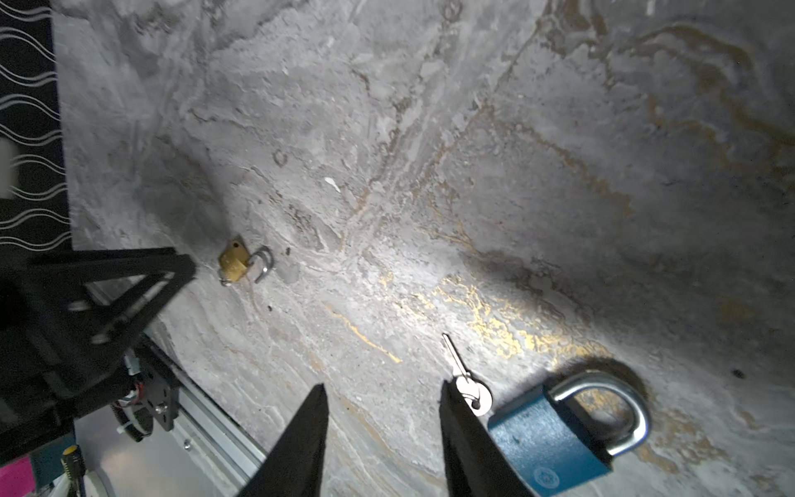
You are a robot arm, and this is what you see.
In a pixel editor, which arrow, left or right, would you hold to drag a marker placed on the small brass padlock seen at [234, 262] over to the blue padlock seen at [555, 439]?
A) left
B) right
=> B
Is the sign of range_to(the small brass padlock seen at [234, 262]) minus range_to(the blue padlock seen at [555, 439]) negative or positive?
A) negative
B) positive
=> B
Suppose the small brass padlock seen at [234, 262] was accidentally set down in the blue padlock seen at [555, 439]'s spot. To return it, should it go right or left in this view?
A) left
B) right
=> A
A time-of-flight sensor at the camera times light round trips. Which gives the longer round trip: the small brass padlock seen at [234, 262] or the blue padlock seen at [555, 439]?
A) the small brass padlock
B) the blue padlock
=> A
